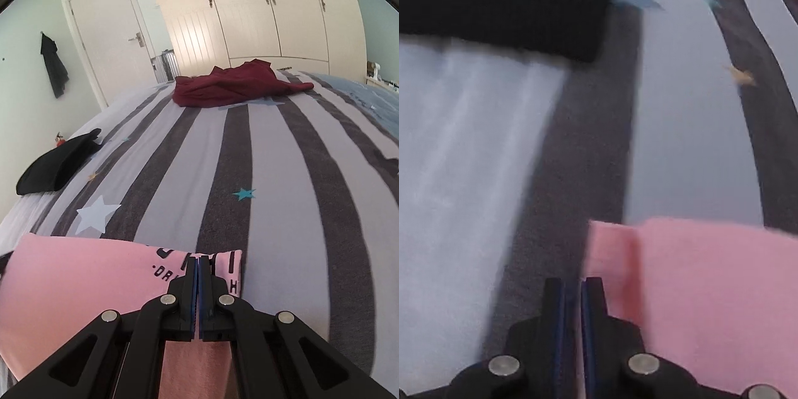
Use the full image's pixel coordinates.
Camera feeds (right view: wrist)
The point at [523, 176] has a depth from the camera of 15.4 cm.
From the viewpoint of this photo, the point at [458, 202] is 14.3 cm away.
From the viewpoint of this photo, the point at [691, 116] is 18.9 cm away.
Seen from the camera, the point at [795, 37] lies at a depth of 28.7 cm.
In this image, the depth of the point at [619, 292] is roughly 12.4 cm.
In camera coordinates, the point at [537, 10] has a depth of 19.1 cm.
